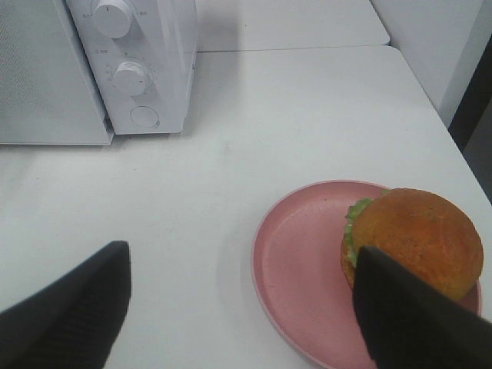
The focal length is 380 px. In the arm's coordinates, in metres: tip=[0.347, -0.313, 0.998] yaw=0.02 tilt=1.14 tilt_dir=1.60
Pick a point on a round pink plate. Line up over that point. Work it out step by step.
Round pink plate: at (300, 268)
Going straight down, the gripper lands: below the image
Gap right in the image: about 0.053 m
Gap up in the image: about 0.140 m
Image right, in the arm's axes = (cos(yaw), sin(yaw)) = (cos(0.02), sin(0.02)) = (1.000, 0.020)
Image up, in the arm's axes = (-sin(yaw), cos(yaw)) = (-0.020, 1.000)
Move = gap right * image right + gap up * image up = 0.053 * (1.000, 0.020) + 0.140 * (-0.020, 1.000) = (0.050, 0.141) m
New position = tip + move = (0.347, -0.313) + (0.050, 0.141) = (0.397, -0.172) m
Length of the move = sqrt(0.050^2 + 0.141^2) = 0.150 m
Lined up before moving (within 0.02 m)? 0.150 >= 0.02, so no
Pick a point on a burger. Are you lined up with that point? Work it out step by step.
Burger: at (418, 238)
Going straight down, the gripper lands: below the image
Gap right in the image: about 0.132 m
Gap up in the image: about 0.109 m
Image right, in the arm's axes = (cos(yaw), sin(yaw)) = (cos(0.02), sin(0.02)) = (1.000, 0.020)
Image up, in the arm's axes = (-sin(yaw), cos(yaw)) = (-0.020, 1.000)
Move = gap right * image right + gap up * image up = 0.132 * (1.000, 0.020) + 0.109 * (-0.020, 1.000) = (0.130, 0.112) m
New position = tip + move = (0.347, -0.313) + (0.130, 0.112) = (0.477, -0.201) m
Length of the move = sqrt(0.130^2 + 0.112^2) = 0.172 m
Lined up (within 0.02 m)? 0.172 >= 0.02, so no
